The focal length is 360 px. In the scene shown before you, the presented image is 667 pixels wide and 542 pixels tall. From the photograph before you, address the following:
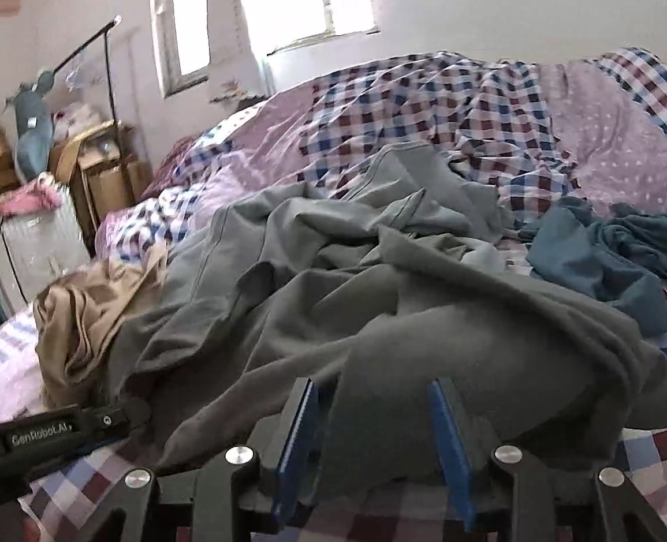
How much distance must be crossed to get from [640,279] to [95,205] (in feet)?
5.430

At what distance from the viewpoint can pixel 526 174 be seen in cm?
51.9

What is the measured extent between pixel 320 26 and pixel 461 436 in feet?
4.744

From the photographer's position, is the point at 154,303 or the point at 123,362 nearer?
the point at 123,362

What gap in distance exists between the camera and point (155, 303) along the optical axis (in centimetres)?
34.7

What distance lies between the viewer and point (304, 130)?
0.742m

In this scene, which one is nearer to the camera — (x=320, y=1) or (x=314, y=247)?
(x=314, y=247)

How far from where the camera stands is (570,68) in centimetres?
62.3

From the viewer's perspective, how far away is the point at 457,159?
23.24 inches

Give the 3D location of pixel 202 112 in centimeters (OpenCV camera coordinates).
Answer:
(-54.5, -64.9, 128.5)

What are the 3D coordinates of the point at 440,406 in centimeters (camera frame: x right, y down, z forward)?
(3.0, 3.9, 9.4)

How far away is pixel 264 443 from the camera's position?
0.272 feet

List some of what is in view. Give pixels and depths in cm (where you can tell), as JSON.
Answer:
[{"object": "pale suitcase", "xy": [34, 247]}, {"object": "thin dark rack", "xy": [107, 62]}, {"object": "lilac dotted quilt", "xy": [619, 156], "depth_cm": 47.4}]

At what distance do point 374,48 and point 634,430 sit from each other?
4.112 ft

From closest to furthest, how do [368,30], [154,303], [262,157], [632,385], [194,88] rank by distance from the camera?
1. [632,385]
2. [154,303]
3. [262,157]
4. [368,30]
5. [194,88]

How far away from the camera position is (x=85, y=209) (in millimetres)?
1206

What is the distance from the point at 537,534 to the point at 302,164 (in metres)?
0.736

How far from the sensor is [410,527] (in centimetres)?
15.1
